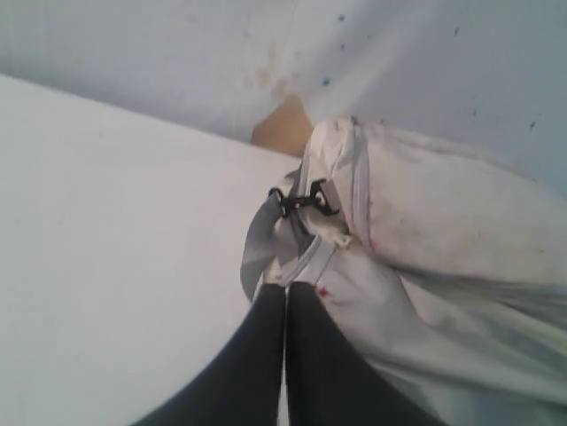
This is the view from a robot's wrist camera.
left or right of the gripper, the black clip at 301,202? Right.
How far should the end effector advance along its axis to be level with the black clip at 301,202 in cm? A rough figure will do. 42 centimeters.
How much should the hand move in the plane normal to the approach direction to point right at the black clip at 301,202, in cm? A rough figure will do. Right 2 centimeters and down 14 centimeters.
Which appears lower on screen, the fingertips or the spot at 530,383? The spot at 530,383.
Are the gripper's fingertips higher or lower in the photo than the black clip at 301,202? Lower.
